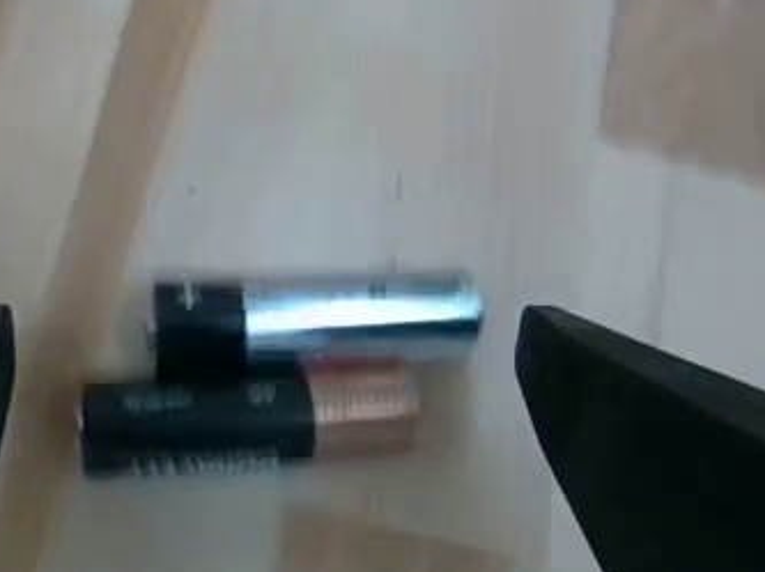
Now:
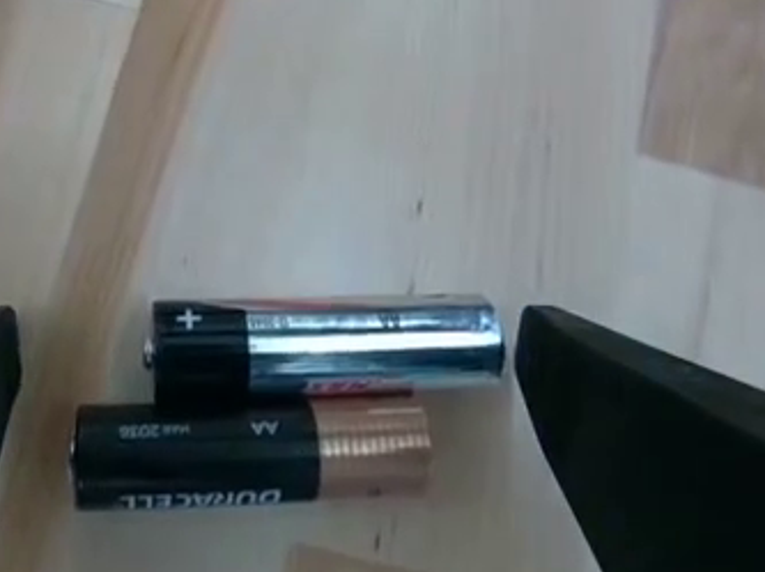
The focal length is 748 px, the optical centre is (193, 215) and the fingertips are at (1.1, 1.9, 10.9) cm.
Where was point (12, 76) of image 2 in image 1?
[10, 71]
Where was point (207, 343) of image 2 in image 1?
[206, 322]
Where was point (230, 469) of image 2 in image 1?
[231, 437]
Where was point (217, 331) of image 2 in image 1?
[215, 311]
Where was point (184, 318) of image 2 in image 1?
[184, 298]
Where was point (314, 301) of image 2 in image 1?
[304, 278]
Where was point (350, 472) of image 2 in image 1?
[343, 437]
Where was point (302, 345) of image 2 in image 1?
[295, 322]
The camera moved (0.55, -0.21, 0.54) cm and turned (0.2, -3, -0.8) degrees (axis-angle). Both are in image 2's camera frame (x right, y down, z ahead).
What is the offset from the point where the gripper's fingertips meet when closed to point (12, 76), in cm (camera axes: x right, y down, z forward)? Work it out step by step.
Match in image 1: (10, 71)
Lens distortion: small
Corrected for the turn = (10, 71) rotated by (-0.2, 3, 0.8) degrees = (53, 73)
Shift in x = 53 − 12 = 41 px
Pixels from centre = 53 − 193 = -140 px
Depth = (focal length × move right − pixels from centre × move ahead) ÷ shift = (748 × 0.55 − (-140) × 0.54) ÷ 41 = (411.4 − (-75.6)) ÷ 41 = 487 ÷ 41 = 11.9 cm
Right of the camera = (x − centre x) × depth ÷ focal length = (12 − 193) × 11.9 ÷ 748 = -2.9 cm
Down from the camera = (y − centre y) × depth ÷ focal length = (76 − 215) × 11.9 ÷ 748 = -2.2 cm
From the fingertips = (right, down, depth) − fingertips = (-2.9, -2.2, 11.9) − (1.1, 1.9, 10.9) = (-4.0, -4.1, 1.0) cm
Between the fingers? no
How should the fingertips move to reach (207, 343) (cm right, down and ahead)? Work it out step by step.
Match in image 1: (206, 322)
Lens distortion: small
Corrected for the turn = (206, 322) rotated by (-0.2, 3, 0.8) degrees = (244, 325)
Shift in x = 244 − 207 = 37 px
Pixels from centre = 244 − 193 = 51 px
Depth = (focal length × move right − pixels from centre × move ahead) ÷ shift = (748 × 0.55 − 51 × 0.54) ÷ 37 = (411.4 − 27.54) ÷ 37 = 383.86 ÷ 37 = 10.4 cm
Right of the camera = (x − centre x) × depth ÷ focal length = (207 − 193) × 10.4 ÷ 748 = 0.2 cm
Down from the camera = (y − centre y) × depth ÷ focal length = (343 − 215) × 10.4 ÷ 748 = 1.8 cm
From the fingertips = (right, down, depth) − fingertips = (0.2, 1.8, 10.4) − (1.1, 1.9, 10.9) = (-0.9, -0.1, -0.5) cm
Between the fingers? yes
